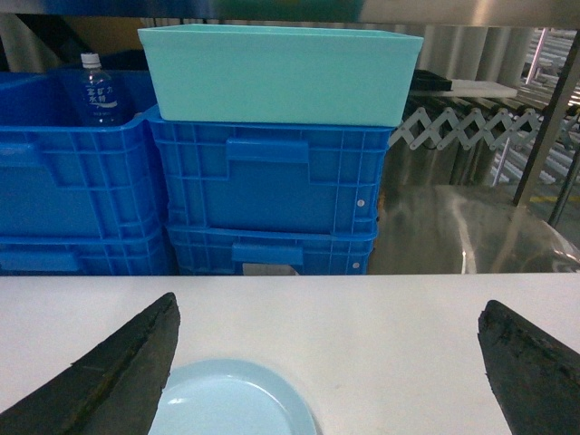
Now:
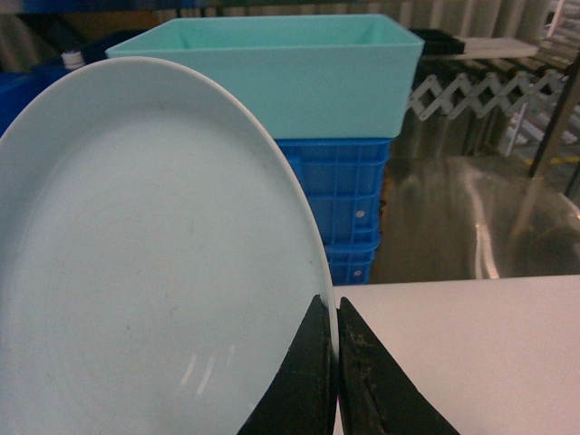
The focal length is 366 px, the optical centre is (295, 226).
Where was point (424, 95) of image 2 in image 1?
[414, 126]
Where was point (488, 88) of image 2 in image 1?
[473, 122]
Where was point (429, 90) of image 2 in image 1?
[419, 121]
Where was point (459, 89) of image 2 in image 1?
[446, 121]
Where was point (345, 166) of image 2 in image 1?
[349, 152]
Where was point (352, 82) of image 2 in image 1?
[359, 71]
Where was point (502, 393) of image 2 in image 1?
hidden
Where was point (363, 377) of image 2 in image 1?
on the gripper
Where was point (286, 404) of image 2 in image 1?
on the gripper
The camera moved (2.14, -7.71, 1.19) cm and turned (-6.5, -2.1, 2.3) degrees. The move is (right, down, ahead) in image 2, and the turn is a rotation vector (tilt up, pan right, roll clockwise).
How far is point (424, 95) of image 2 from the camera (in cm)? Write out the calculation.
Match in image 1: (414, 126)
Lens distortion: small
Corrected for the turn = (414, 126) rotated by (6.5, 2.1, -2.3) degrees = (429, 73)
Shift in y = 73 − 95 = -22 px
Pixels from centre = 73 − 226 = -153 px
Depth = (focal length × move down − pixels from centre × move ahead) / shift = (366 × (-7.71) − (-153) × 1.19) / (-22) = (-2821.86 − (-182.07)) / (-22) = -2639.79 / (-22) = 120.0 cm
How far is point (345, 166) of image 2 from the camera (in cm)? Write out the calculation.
Match in image 1: (349, 152)
Lens distortion: small
Corrected for the turn = (349, 152) rotated by (6.5, 2.1, -2.3) degrees = (361, 104)
Shift in y = 104 − 166 = -62 px
Pixels from centre = 104 − 226 = -122 px
Depth = (focal length × move down − pixels from centre × move ahead) / shift = (366 × (-7.71) − (-122) × 1.19) / (-62) = (-2821.86 − (-145.18)) / (-62) = -2676.68 / (-62) = 43.2 cm
